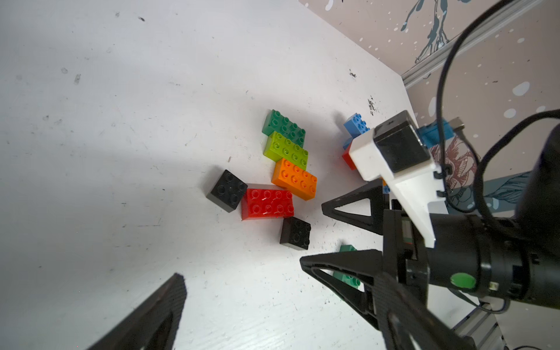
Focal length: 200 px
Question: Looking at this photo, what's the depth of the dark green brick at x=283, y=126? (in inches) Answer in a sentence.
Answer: The dark green brick at x=283, y=126 sits 11.1in from the camera.

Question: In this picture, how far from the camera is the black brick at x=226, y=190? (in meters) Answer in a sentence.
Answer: The black brick at x=226, y=190 appears at a camera distance of 0.211m.

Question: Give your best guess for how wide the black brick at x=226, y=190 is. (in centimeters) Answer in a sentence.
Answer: The real width of the black brick at x=226, y=190 is roughly 3.1cm.

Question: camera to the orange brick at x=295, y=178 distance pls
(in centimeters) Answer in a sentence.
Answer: From the viewpoint of this photo, the orange brick at x=295, y=178 is 26.7cm away.

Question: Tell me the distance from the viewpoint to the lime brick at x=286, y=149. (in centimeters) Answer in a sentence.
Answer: Looking through the camera, the lime brick at x=286, y=149 is about 27.3cm away.

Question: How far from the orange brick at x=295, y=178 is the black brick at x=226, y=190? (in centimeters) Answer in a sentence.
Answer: The vector from the black brick at x=226, y=190 to the orange brick at x=295, y=178 has a length of 9.7cm.

